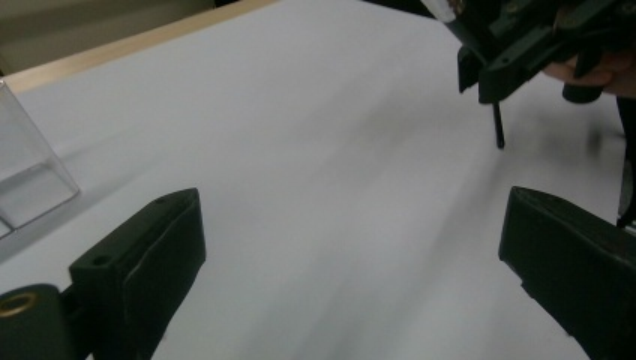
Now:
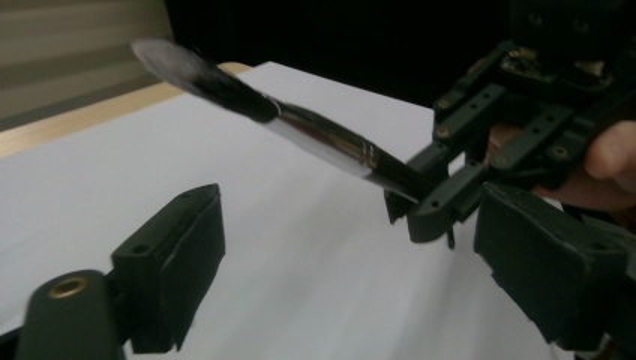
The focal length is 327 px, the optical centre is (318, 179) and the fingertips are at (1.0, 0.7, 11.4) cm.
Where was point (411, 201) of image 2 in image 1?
[482, 64]
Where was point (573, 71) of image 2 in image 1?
out of view
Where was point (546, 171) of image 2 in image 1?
[613, 29]
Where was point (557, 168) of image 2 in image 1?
[624, 25]
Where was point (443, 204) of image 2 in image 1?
[513, 60]
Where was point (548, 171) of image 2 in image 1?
[615, 29]
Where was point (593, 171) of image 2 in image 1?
out of view
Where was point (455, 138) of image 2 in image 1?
[524, 12]
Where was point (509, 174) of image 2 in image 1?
[576, 35]
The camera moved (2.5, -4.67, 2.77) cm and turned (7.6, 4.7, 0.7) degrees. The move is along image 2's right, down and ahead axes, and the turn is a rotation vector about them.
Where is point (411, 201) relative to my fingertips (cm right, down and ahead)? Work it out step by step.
Match in image 1: (482, 64)
Lens distortion: small
Corrected for the turn = (482, 64) rotated by (-7.6, -4.7, -0.7) degrees = (443, 112)
Parallax in y = 112 - 201 = -89 px
Pixels from centre = 112 - 179 = -67 px
Depth = (focal length * move down - pixels from centre * move ahead) / parallax = (327 * (-4.67) - (-67) * 2.77) / (-89) = (-1527.09 - (-185.59)) / (-89) = -1341.5 / (-89) = 15.1 cm
Right of the camera = (x - centre x) * depth / focal length = (411 - 318) * 15.1 / 327 = 4.3 cm
Down from the camera = (y - centre y) * depth / focal length = (201 - 179) * 15.1 / 327 = 1.0 cm
From the fingertips = (right, down, depth) - fingertips = (4.3, 1.0, 15.1) - (1.0, 0.7, 11.4) = (3.3, 0.3, 3.7) cm
Is that point where the fingertips would close? no
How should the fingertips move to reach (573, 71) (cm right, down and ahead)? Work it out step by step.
Match in image 1: out of view, so can't triangulate
Depth: about 15.3 cm
Right of the camera: about 12.1 cm
Down from the camera: about -5.2 cm
From the fingertips = (right, down, depth) - fingertips = (12.1, -5.2, 15.3) - (1.0, 0.7, 11.4) = (11.1, -5.9, 3.9) cm
Is that point where the fingertips would close? no
